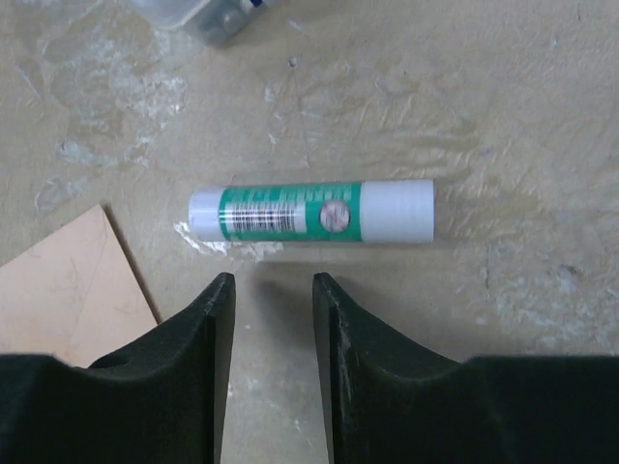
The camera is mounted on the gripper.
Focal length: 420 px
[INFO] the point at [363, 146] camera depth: 15 centimetres
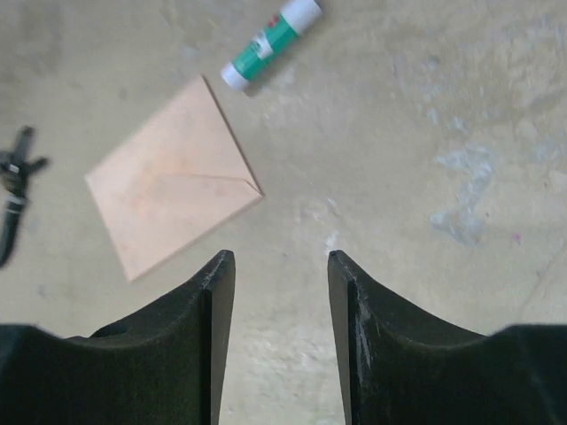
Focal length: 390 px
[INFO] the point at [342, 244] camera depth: 26 centimetres
